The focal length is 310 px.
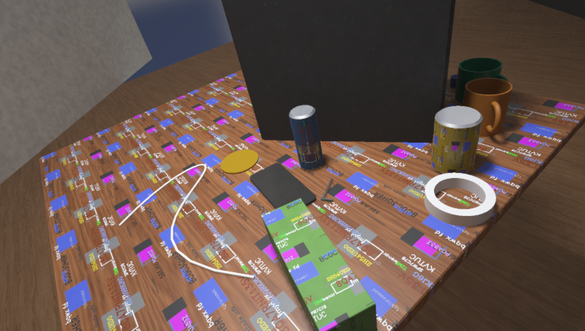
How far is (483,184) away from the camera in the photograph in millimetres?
520

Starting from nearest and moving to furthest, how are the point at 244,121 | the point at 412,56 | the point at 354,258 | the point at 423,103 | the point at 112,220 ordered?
the point at 354,258 → the point at 412,56 → the point at 423,103 → the point at 112,220 → the point at 244,121

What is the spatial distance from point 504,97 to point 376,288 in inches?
17.86

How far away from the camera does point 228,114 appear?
3.240ft

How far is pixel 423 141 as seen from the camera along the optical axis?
679 mm

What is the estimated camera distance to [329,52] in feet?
2.04

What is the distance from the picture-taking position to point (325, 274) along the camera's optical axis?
39.0 cm

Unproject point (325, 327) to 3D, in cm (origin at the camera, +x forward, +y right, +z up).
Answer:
(33.9, 3.6, -17.6)

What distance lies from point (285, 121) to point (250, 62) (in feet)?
0.52

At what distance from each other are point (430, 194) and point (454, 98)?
0.40m

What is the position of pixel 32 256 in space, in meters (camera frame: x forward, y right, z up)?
(1.834, -1.527, -0.532)

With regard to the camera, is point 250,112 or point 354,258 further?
point 250,112

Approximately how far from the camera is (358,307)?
349 millimetres

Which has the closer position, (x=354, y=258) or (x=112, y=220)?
(x=354, y=258)

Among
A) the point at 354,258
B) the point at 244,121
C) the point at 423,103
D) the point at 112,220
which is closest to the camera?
the point at 354,258

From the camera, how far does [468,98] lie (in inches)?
25.16

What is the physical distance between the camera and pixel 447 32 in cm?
53.7

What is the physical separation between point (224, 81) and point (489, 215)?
1.03 metres

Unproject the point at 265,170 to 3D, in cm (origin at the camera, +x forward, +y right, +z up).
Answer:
(69.5, -5.9, -1.2)

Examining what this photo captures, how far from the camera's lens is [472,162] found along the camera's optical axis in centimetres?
56.9

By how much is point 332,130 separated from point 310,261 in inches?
15.39

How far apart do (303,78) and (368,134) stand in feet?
0.63
